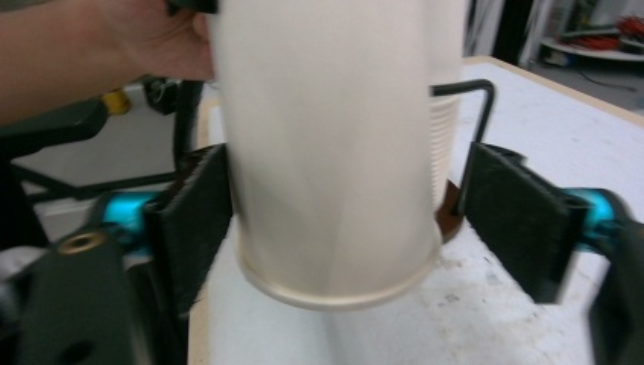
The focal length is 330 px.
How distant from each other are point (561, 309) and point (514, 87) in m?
0.403

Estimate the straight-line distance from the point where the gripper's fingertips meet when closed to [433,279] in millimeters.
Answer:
158

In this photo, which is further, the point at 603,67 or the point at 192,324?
the point at 603,67

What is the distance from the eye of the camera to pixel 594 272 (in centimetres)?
23.4

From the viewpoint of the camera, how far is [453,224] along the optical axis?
268mm

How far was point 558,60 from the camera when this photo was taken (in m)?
2.491

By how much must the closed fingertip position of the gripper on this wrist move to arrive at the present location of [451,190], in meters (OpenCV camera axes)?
(0.107, 0.002, 0.183)

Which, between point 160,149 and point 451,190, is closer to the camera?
point 451,190

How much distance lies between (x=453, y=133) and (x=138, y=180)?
1.462 meters

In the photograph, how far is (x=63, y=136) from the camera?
1.129 ft

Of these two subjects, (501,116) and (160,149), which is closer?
(501,116)

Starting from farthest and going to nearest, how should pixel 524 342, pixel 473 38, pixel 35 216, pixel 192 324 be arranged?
pixel 473 38 → pixel 35 216 → pixel 192 324 → pixel 524 342

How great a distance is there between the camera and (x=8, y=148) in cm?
34.0

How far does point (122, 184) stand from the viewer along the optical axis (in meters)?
1.378

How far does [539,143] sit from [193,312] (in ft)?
1.292

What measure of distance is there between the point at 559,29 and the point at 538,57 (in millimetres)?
259

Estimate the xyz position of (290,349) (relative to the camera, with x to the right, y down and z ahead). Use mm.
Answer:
(-19, 103, 203)

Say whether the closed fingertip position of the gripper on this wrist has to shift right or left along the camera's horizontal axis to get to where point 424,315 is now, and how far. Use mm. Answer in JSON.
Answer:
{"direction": "right", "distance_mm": 58}

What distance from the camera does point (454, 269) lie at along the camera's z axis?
24.3cm

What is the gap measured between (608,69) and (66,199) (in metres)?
3.397

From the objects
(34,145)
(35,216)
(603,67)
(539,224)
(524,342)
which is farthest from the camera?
(603,67)

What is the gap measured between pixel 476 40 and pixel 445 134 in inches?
47.13

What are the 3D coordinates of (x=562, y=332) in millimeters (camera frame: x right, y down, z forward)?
(148, 93, 202)

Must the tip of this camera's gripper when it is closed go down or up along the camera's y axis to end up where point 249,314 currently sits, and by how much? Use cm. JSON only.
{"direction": "down", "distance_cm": 8.4}

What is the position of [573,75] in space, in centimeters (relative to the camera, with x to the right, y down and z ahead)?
(177.9, -75.4, 231.9)

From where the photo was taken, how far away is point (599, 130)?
0.394 meters

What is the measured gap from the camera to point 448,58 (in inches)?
7.98
